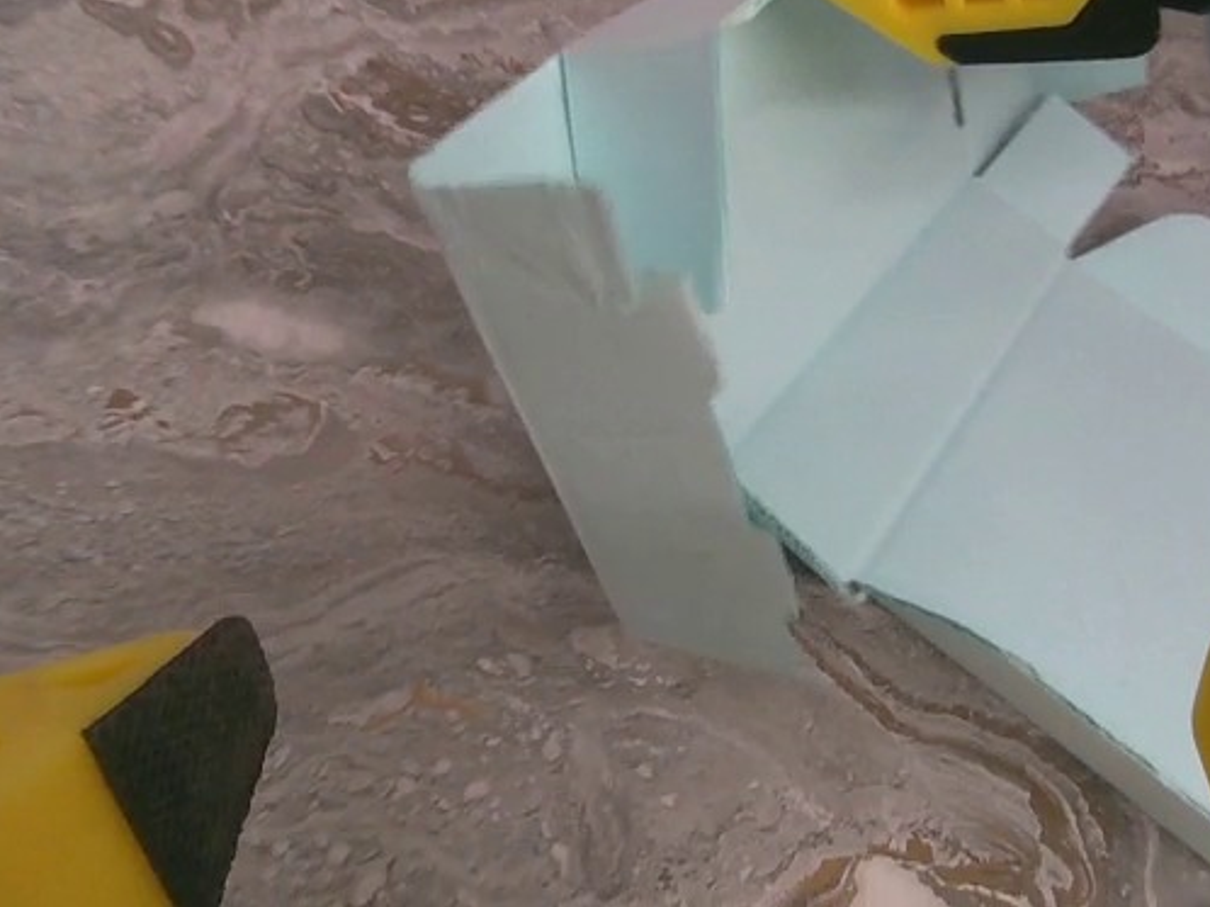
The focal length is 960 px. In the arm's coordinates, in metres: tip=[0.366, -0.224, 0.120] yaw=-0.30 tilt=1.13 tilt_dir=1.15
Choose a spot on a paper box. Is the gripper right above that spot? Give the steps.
Paper box: pixel (781, 302)
Going straight down, the gripper lands at: (576, 865)
Error right in the picture ~ 0.039 m
Error up in the picture ~ 0.125 m
Picture right, in the arm's axes = (cos(yaw), sin(yaw)) = (cos(-0.30), sin(-0.30)) = (0.955, -0.296)
Picture up, in the arm's axes = (-sin(yaw), cos(yaw)) = (0.296, 0.955)
Move = error right * picture right + error up * picture up = 0.039 * (0.955, -0.296) + 0.125 * (0.296, 0.955) = (0.074, 0.108) m
New position = tip + move = (0.366, -0.224) + (0.074, 0.108) = (0.440, -0.116) m
Distance to move = sqrt(0.074**2 + 0.108**2) = 0.131 m
Lined up (within 0.02 m)? 0.131 >= 0.02, so no
